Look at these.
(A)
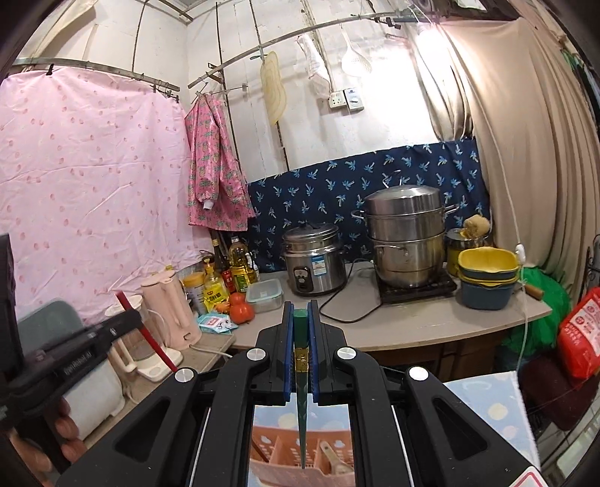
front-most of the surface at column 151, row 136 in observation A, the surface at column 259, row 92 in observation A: the surface at column 151, row 136 in observation A
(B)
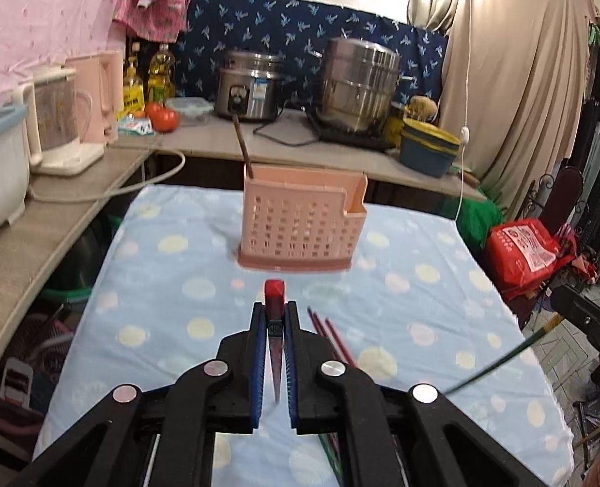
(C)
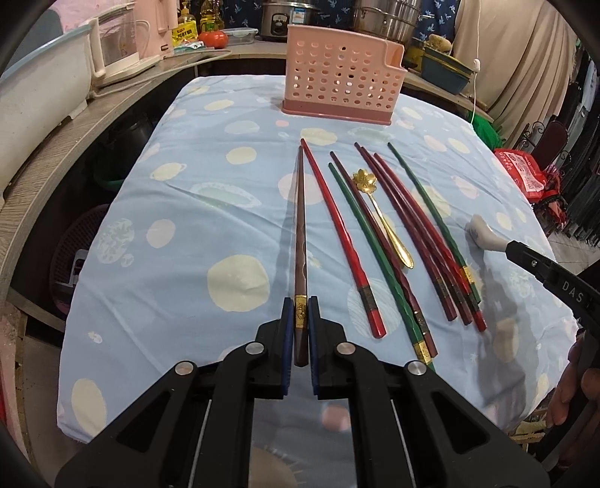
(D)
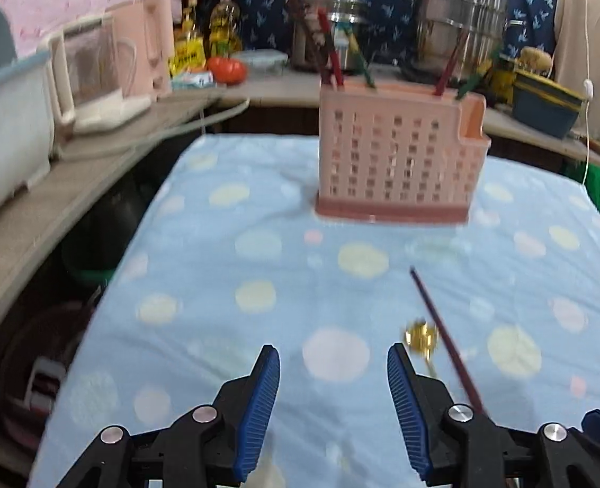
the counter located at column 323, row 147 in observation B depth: 92.7 centimetres
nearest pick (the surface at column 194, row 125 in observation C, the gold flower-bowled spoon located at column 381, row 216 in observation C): the gold flower-bowled spoon located at column 381, row 216 in observation C
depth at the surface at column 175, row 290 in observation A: 59.5 centimetres
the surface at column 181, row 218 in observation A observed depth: 103.1 centimetres
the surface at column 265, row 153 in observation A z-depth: 119.6 centimetres
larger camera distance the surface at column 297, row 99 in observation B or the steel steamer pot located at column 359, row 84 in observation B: the surface at column 297, row 99 in observation B
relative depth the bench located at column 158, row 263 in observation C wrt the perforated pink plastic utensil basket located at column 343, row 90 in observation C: -12.3 centimetres
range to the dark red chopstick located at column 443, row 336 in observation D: 23.6 centimetres
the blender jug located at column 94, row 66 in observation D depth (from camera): 43.1 centimetres
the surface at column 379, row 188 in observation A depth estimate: 99.5 centimetres
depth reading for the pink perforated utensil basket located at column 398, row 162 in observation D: 31.5 centimetres
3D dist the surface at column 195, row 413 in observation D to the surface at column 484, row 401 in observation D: 20.8 centimetres
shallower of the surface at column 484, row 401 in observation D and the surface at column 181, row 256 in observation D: the surface at column 484, row 401 in observation D
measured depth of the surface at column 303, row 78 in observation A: 101.7 centimetres
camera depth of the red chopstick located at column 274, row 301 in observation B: 11.3 centimetres
